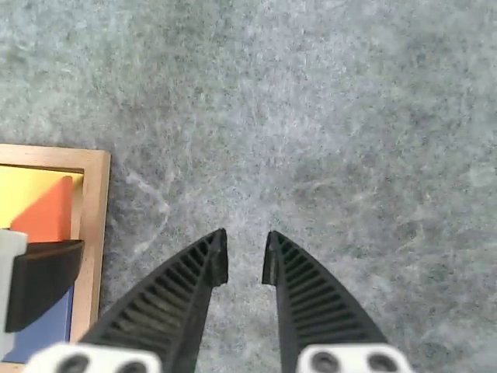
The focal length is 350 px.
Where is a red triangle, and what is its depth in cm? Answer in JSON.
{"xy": [45, 221], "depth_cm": 17.6}
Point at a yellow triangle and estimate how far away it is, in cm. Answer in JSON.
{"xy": [23, 186], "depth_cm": 18.7}
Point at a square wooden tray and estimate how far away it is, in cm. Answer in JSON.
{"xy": [92, 163], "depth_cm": 18.8}
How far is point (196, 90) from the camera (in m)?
0.20
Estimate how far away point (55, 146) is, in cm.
19.6
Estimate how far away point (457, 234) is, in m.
0.19
